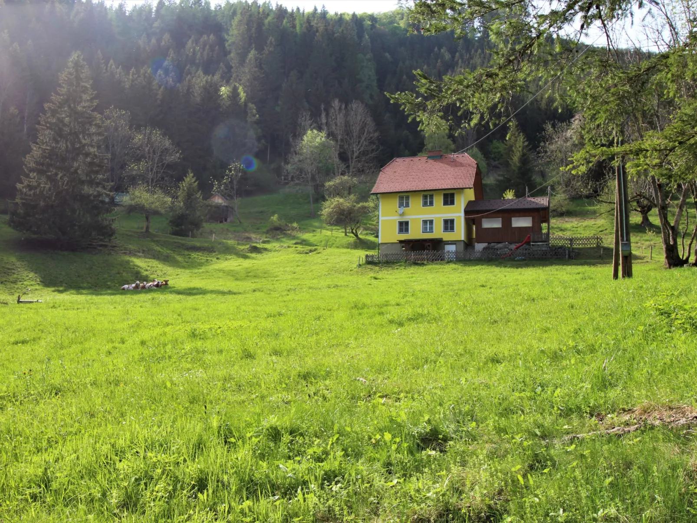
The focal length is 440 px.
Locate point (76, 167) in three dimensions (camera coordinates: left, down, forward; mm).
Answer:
(24089, -8305, 38594)

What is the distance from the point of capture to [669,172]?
24.4ft

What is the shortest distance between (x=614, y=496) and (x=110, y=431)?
4.54m

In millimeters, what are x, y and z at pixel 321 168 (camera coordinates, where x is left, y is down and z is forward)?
(4699, -16350, 76688)

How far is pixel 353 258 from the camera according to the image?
127 ft

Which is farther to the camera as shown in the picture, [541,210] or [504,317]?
[541,210]

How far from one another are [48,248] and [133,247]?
21.8 ft

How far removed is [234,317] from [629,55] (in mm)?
20824

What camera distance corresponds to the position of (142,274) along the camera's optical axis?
3403 centimetres

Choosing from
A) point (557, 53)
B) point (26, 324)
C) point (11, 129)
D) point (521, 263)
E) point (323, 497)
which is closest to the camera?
point (323, 497)

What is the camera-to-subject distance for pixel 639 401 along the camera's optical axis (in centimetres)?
451

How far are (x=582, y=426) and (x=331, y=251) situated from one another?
128 ft

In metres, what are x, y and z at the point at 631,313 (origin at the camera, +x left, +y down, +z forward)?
(-5.40, 0.99, 8.32)

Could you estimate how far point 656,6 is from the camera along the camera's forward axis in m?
6.72

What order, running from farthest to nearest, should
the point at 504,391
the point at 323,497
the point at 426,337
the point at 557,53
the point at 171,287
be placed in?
the point at 171,287 → the point at 426,337 → the point at 557,53 → the point at 504,391 → the point at 323,497

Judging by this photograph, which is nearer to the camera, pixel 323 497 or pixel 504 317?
pixel 323 497

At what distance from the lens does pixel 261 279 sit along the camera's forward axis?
31.0 metres

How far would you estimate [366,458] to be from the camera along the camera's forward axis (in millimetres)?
3826

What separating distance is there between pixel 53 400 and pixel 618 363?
7.60 m

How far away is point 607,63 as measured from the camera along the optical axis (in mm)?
6953

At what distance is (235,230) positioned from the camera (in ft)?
189

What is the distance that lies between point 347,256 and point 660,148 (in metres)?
33.2

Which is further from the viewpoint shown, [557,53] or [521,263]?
[521,263]
